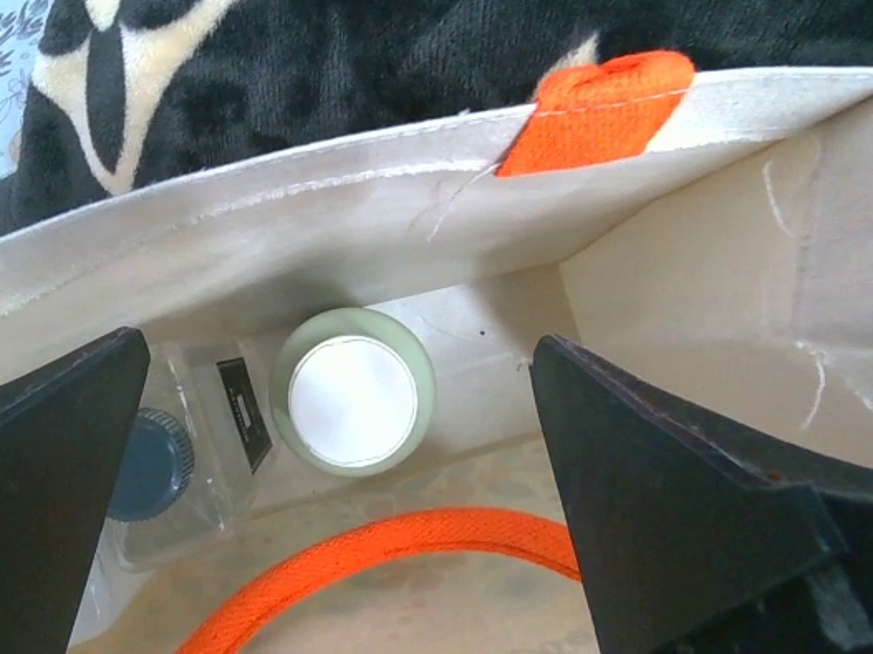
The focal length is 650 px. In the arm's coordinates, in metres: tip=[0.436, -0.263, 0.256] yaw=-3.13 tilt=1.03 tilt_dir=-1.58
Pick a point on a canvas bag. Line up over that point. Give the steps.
Canvas bag: at (701, 260)
Where the gripper would land: (329, 352)
Offset right in the image ≈ 0.141 m
Offset up in the image ≈ 0.034 m
Image right, in the arm's axes = (cos(yaw), sin(yaw)) = (cos(-3.13), sin(-3.13)) = (-1.000, -0.012)
Image up, in the arm's axes = (-sin(yaw), cos(yaw)) = (0.012, -1.000)
Move = offset right * image right + offset up * image up = 0.141 * (-1.000, -0.012) + 0.034 * (0.012, -1.000) = (-0.141, -0.036) m
New position = tip + move = (0.436, -0.263) + (-0.141, -0.036) = (0.295, -0.299) m
Distance to move = sqrt((-0.141)^2 + (-0.036)^2) = 0.146 m
Lined up before moving (within 0.02 m)? 0.146 >= 0.02, so no
